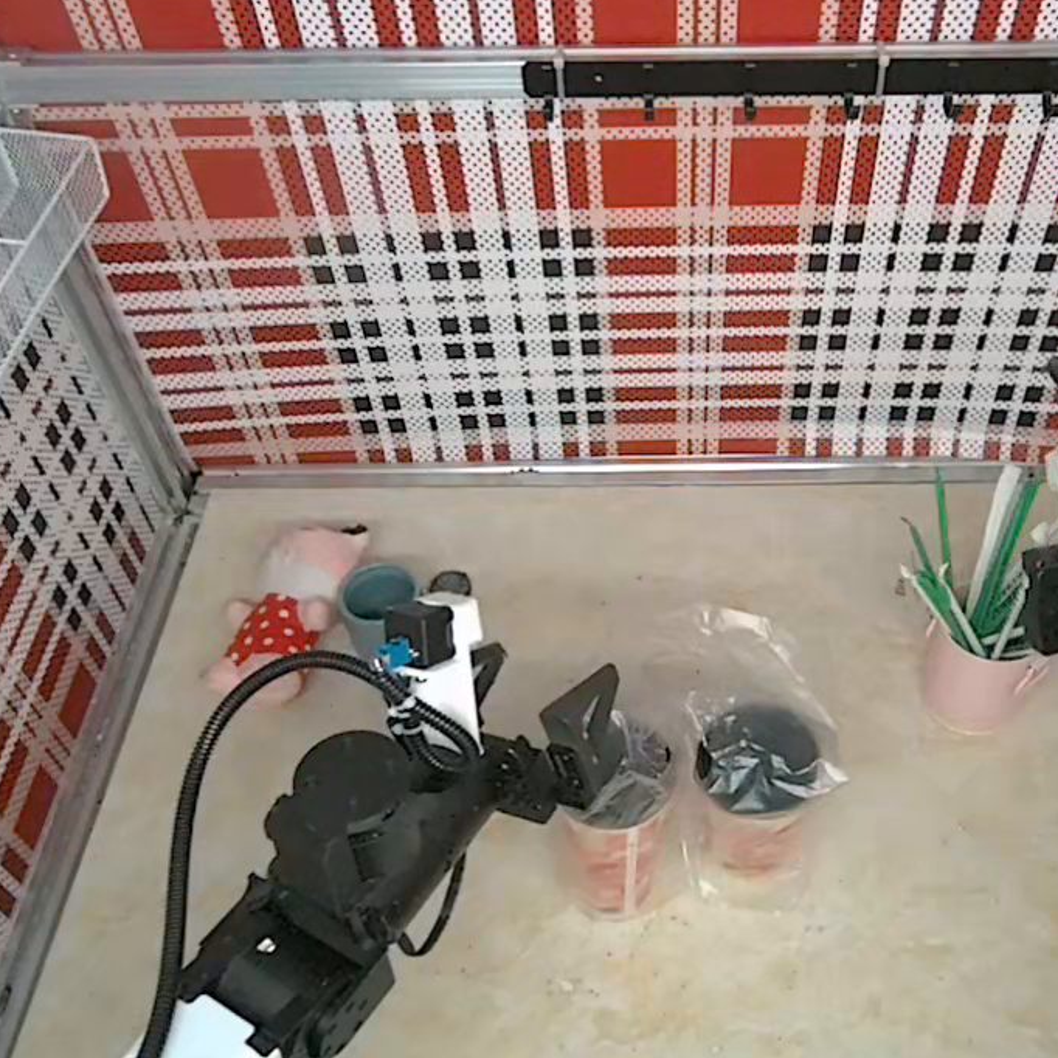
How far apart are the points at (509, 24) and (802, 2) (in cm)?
23.2
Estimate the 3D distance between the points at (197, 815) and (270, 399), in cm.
68.8
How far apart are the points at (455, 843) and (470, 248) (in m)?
0.640
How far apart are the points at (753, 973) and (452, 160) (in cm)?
73.2
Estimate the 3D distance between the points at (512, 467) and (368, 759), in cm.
74.9
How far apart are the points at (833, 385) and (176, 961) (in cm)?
88.7
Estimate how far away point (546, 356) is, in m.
1.181
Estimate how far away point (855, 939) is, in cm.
90.9
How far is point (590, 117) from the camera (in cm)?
96.7
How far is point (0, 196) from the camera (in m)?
0.918
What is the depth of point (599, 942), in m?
0.908
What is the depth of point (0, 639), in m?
0.966
